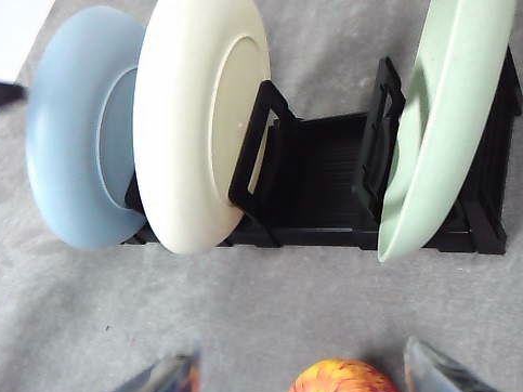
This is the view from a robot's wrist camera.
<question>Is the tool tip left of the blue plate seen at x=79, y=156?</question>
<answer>No</answer>
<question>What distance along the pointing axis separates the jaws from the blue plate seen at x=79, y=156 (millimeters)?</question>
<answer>The forward offset of the blue plate seen at x=79, y=156 from the gripper's fingertips along the tool axis is 238 millimeters.</answer>
